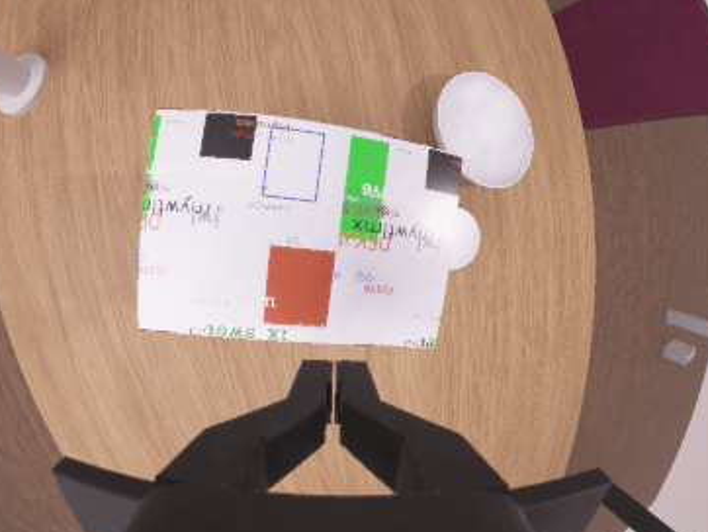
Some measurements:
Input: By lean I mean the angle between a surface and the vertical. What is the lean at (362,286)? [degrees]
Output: 90
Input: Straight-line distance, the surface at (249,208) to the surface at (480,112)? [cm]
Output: 40.6
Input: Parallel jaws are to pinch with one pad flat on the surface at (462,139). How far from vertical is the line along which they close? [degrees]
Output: 0
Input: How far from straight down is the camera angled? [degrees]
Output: 17
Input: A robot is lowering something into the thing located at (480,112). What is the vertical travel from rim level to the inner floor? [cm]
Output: 6.0
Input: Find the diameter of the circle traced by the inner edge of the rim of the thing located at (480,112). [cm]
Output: 14.7
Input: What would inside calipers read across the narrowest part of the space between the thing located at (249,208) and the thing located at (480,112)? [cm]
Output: 11.2
